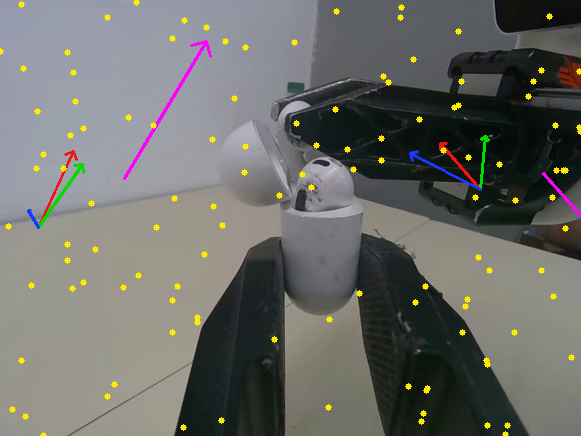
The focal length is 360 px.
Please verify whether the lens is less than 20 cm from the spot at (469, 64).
yes
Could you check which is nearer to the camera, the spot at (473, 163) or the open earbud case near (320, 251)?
the open earbud case near (320, 251)
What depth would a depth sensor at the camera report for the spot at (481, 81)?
about 12.4 cm
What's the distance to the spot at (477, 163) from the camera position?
about 11.8 cm
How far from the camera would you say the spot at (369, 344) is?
about 7.8 cm
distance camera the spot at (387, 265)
about 7.5 cm
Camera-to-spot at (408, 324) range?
about 6.3 cm
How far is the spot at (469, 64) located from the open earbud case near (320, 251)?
about 9.7 cm
